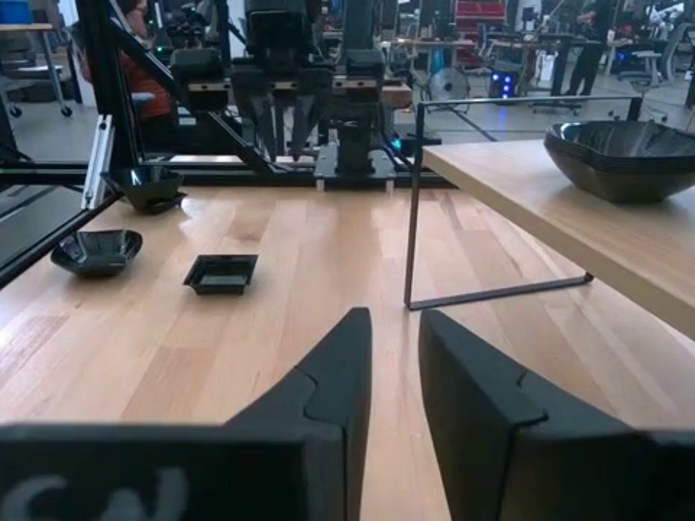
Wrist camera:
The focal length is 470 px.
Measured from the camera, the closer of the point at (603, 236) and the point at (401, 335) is the point at (603, 236).
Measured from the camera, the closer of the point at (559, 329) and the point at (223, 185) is the point at (559, 329).
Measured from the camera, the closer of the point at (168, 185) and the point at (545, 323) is the point at (545, 323).
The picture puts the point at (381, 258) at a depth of 57.0 centimetres.
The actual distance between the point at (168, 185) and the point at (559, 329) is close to 57.5 centimetres.
